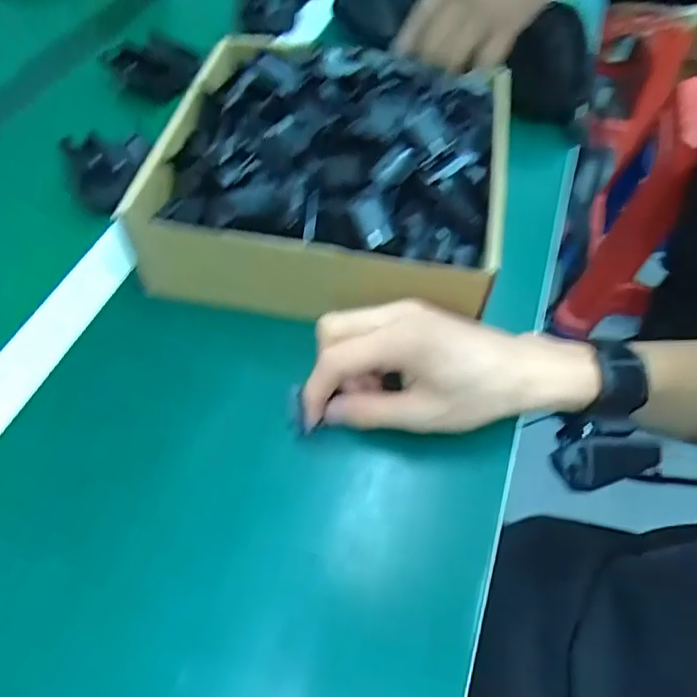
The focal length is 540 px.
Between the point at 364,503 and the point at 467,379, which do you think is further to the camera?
the point at 364,503

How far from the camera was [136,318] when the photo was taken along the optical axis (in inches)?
15.41

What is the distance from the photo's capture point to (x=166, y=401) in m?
0.418

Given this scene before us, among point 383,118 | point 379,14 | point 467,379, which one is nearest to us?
point 467,379

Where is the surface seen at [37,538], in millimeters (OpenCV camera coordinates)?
(-226, 138, 393)

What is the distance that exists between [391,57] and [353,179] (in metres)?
0.139

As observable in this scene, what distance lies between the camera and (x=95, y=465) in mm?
414

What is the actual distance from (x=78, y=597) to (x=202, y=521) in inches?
3.84

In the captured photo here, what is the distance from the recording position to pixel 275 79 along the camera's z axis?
0.413 metres

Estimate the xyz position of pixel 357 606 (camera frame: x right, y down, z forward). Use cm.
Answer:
(0.7, 19.6, 41.1)

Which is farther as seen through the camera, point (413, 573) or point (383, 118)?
point (413, 573)

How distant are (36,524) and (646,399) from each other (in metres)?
0.426

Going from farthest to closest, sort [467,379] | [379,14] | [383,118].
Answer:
[379,14] > [383,118] > [467,379]

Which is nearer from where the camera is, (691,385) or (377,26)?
(691,385)

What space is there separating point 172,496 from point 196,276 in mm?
178

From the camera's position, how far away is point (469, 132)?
37.6 cm

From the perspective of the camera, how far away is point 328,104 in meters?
0.371

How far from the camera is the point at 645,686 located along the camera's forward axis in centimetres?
27.4

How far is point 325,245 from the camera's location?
12.62 inches

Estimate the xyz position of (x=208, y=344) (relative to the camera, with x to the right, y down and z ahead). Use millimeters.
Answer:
(-104, -3, 403)

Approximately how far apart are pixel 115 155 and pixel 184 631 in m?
0.387

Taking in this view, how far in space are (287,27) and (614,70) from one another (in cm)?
143.6

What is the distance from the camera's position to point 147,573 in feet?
1.340
